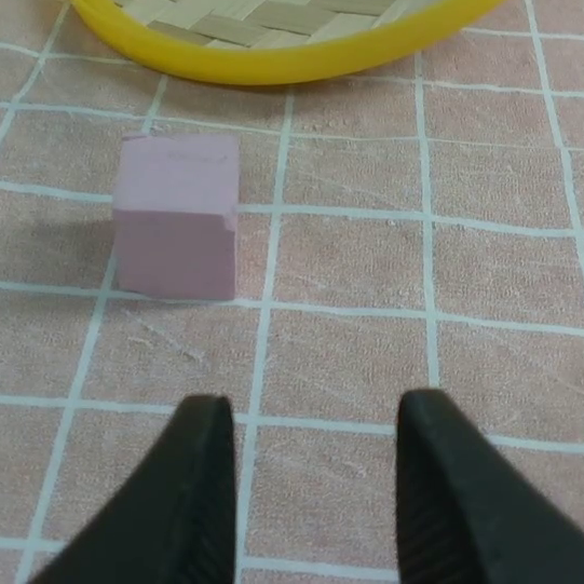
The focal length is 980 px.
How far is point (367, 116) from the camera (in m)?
0.352
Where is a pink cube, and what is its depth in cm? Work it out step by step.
Location: (178, 170)
Opposite edges: (173, 298), (177, 135)
Apparent size = √((177 - 173)² + (298 - 135)²) = 163 px
Actual size ≈ 4.7 cm
Distance from the camera = focal length × actual size / apparent size = 980 × 4.7 / 163 = 28.3 cm
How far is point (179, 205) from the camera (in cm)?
26.6
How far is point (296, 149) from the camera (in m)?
0.337
